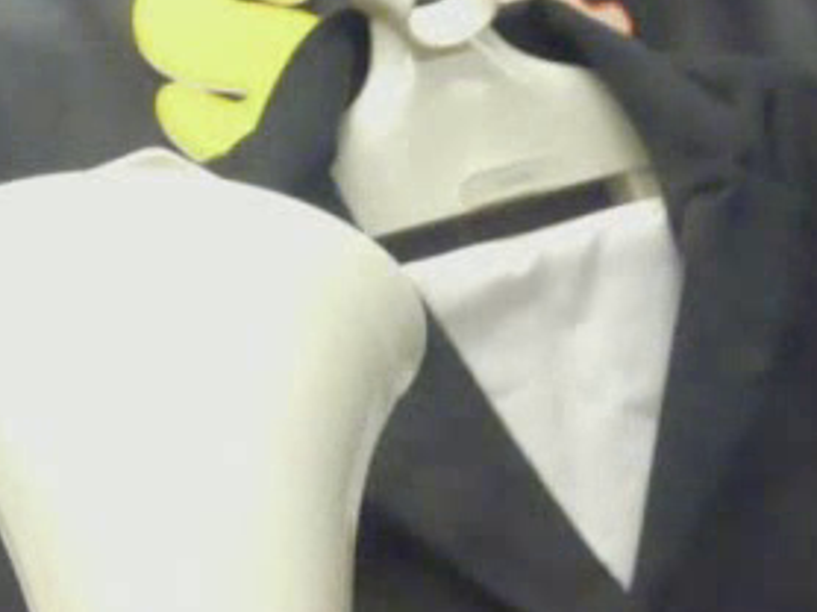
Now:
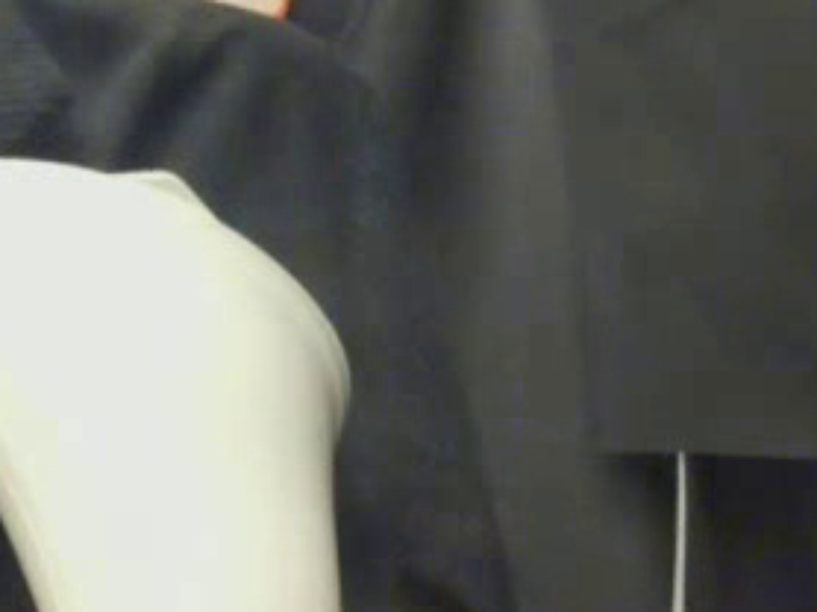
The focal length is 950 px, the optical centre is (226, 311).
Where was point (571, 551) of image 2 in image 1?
out of view
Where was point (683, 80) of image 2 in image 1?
out of view
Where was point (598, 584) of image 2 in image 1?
out of view
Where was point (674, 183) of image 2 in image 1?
out of view
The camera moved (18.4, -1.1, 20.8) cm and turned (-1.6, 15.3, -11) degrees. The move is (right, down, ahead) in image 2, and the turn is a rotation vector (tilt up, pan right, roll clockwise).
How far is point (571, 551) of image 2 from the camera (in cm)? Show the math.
Same point in image 1: out of view, so can't triangulate
Depth ~ 73.3 cm
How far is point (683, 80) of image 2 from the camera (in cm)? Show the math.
Same point in image 1: out of view, so can't triangulate
Depth ~ 59.6 cm
